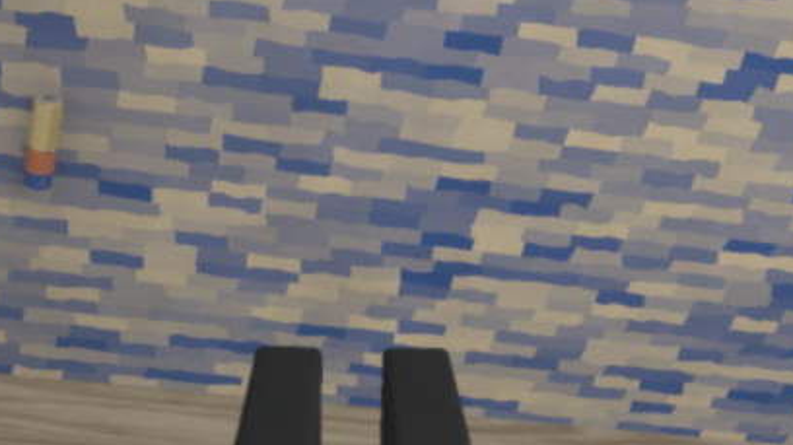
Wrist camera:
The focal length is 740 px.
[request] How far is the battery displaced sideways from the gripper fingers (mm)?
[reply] Left by 156 millimeters.
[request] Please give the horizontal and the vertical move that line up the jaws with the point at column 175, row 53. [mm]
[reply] Left by 88 millimeters, then up by 16 millimeters.
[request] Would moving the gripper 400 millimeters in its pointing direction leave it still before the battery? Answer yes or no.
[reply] No.
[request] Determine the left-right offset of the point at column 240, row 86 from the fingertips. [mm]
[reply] Left by 57 millimeters.
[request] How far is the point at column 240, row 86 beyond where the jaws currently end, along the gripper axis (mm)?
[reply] 283 millimeters.
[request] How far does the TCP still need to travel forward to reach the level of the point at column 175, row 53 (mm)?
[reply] 280 millimeters.
